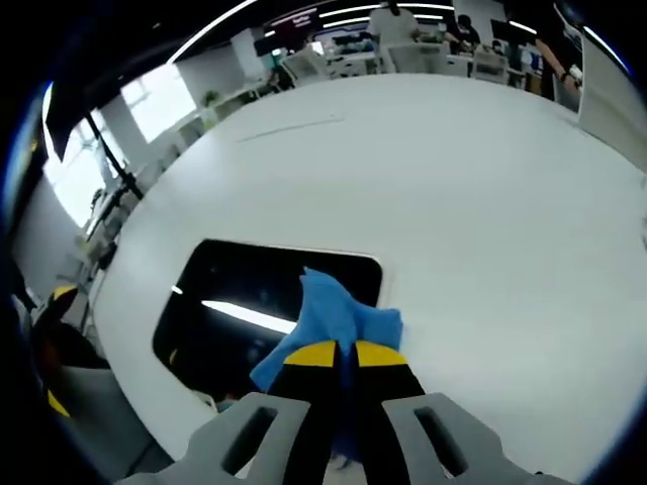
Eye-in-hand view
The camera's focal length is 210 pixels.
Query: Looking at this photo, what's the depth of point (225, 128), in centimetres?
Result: 64
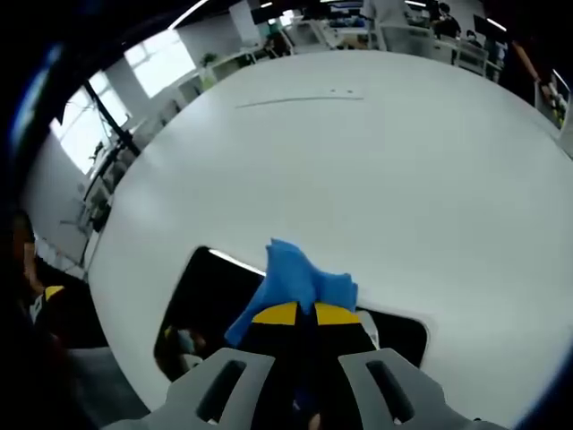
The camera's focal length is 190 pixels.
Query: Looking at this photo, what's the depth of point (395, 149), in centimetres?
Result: 19
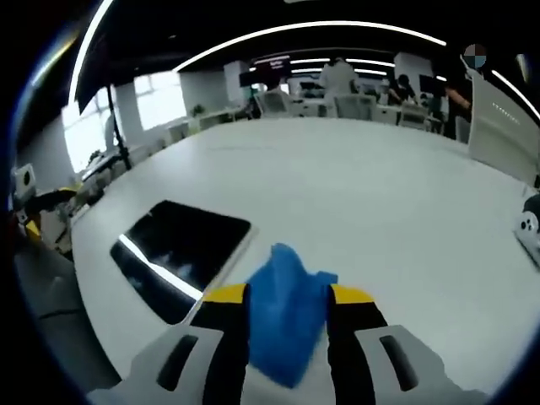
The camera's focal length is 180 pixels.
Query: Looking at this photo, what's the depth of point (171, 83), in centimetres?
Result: 354
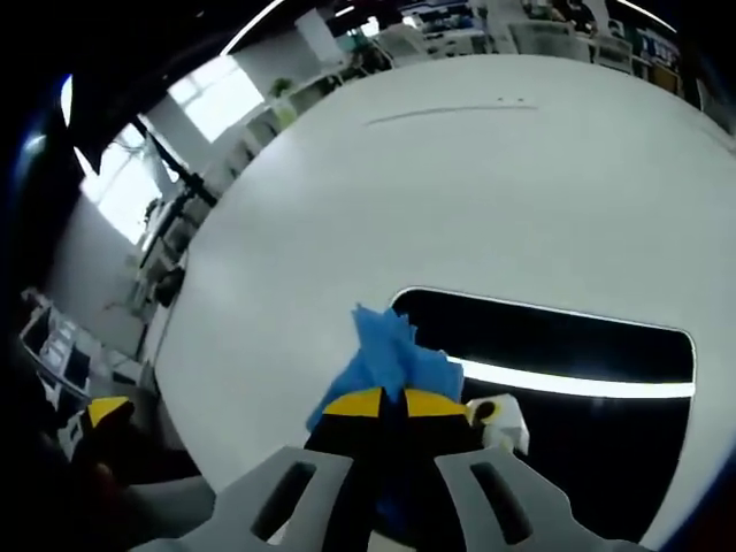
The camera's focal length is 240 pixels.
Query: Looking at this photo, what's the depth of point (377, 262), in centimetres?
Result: 19
